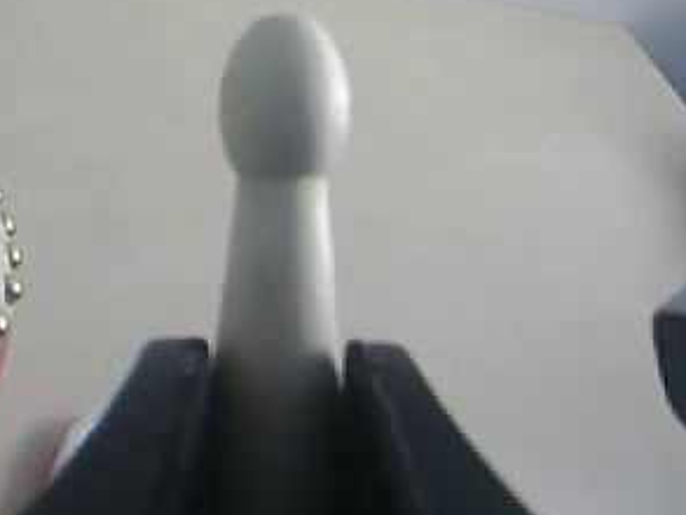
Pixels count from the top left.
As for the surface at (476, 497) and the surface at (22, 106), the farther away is the surface at (22, 106).
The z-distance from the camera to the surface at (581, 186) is 0.793 meters.
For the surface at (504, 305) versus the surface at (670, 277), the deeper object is the surface at (670, 277).
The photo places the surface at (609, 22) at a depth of 1.007 meters.
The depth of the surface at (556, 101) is 0.854 meters.
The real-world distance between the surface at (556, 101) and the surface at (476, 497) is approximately 0.790 meters.
